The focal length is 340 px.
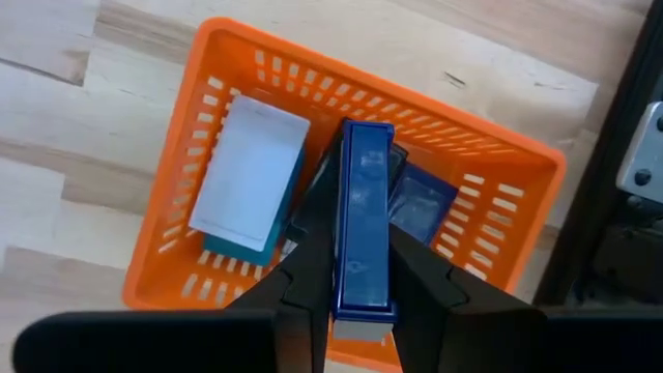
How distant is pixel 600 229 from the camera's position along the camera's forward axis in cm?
18.8

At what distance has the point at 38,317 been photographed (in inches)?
7.19

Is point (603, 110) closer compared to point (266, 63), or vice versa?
point (266, 63)

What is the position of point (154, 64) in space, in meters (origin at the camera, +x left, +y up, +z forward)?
(0.088, 0.061, 0.167)

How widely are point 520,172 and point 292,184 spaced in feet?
0.349

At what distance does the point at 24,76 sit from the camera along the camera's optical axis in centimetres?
16.1

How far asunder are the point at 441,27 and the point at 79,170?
0.205 metres

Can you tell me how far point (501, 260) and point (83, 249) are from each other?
0.697 feet

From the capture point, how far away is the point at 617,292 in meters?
0.191

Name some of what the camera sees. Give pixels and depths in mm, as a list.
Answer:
- dark blue packet [426, 202]: 176 mm
- orange basket [165, 212]: 130 mm
- blue flat box [364, 218]: 92 mm

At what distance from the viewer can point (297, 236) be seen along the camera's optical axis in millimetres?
158

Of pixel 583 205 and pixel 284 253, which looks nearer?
pixel 284 253

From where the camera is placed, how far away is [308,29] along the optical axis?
0.571ft

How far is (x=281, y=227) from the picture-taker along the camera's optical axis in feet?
0.525

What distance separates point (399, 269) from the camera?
0.269 ft

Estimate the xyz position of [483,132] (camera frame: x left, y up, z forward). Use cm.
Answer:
(-6.1, 2.2, 13.5)

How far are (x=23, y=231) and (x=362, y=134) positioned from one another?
0.187m

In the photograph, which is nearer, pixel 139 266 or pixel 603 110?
pixel 139 266
